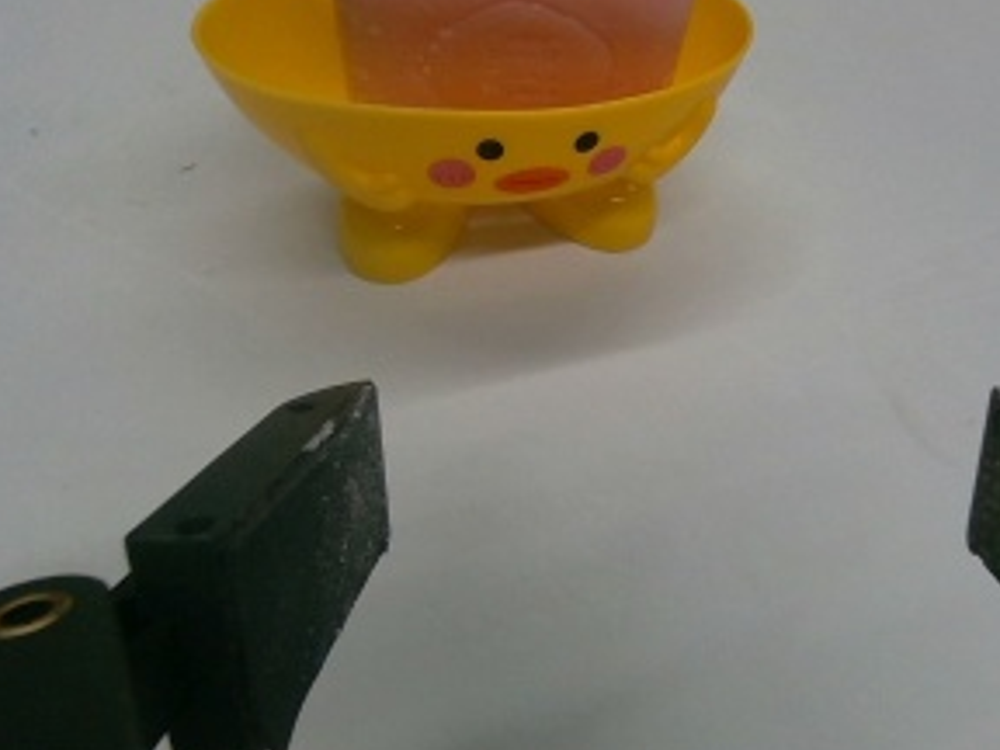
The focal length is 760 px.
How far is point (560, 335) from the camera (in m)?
0.194
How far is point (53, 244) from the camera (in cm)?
18.7
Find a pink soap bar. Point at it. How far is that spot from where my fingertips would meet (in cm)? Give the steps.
Where the fingertips would meet: pixel (668, 432), depth ≈ 11.4 cm
Pink soap bar: pixel (467, 36), depth ≈ 15.9 cm
Ahead = object depth - fingertip depth = 15.9 - 11.4 = 4.5 cm
Right of the fingertips ≈ -3.9 cm
Down from the fingertips ≈ -8.1 cm
Total distance = √(ahead² + right² + down²) = √(4.5² + (-3.9)² + (-8.1)²) = 10.1 cm
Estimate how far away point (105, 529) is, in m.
0.149
